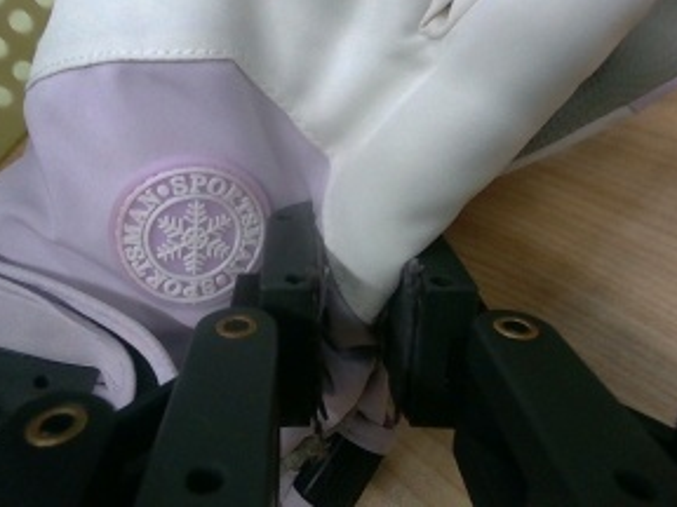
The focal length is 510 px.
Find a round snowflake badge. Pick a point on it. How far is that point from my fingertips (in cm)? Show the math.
Where the fingertips would meet: pixel (335, 254), depth: about 11.2 cm
Round snowflake badge: pixel (191, 219), depth: about 8.6 cm
Forward = object depth - fingertip depth = 8.6 - 11.2 = -2.6 cm
Right of the fingertips: about -2.6 cm
Down from the fingertips: about -0.7 cm
Total distance = sqrt(forward^2 + right^2 + down^2) = sqrt((-2.6)^2 + (-2.6)^2 + (-0.7)^2) = 3.7 cm
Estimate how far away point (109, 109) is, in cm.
7.9
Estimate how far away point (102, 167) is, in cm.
8.1
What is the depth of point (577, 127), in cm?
9.2
